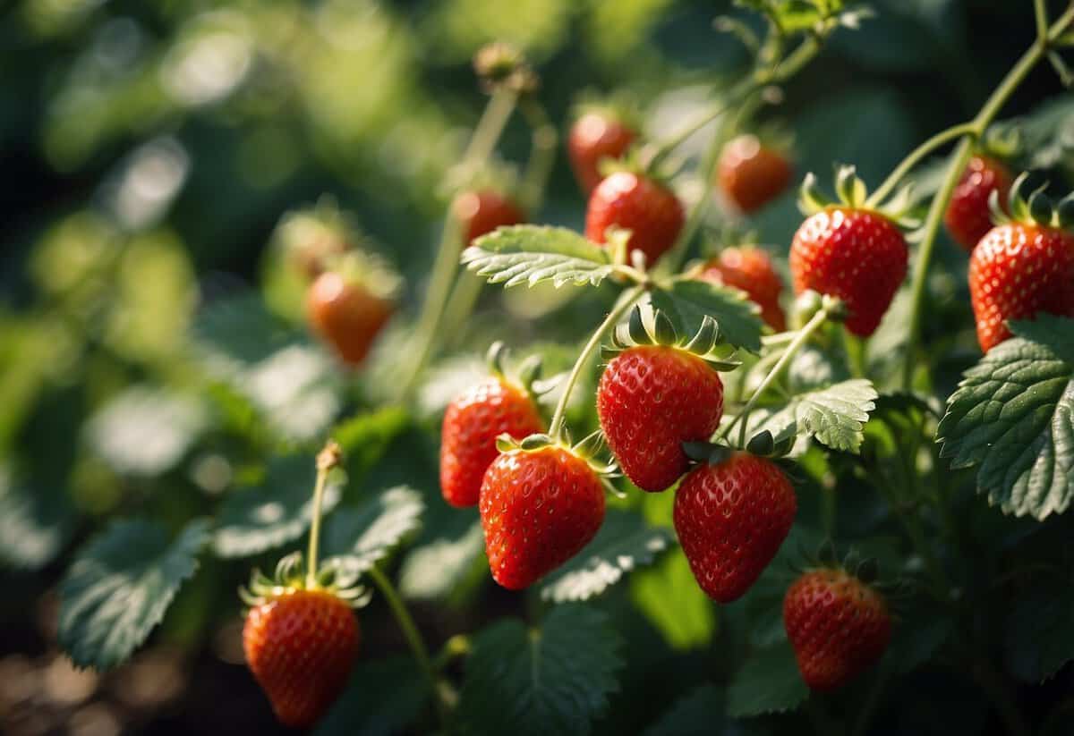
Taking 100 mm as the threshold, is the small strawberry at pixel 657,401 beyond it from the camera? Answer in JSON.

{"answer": true}

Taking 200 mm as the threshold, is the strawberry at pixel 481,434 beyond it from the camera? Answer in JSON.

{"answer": true}

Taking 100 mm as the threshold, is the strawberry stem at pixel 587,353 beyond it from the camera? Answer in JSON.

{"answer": true}

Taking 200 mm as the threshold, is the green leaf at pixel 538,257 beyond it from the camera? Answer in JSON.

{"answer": true}

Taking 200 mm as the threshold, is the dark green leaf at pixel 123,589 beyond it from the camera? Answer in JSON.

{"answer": true}

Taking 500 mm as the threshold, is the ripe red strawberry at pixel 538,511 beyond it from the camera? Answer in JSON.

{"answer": false}

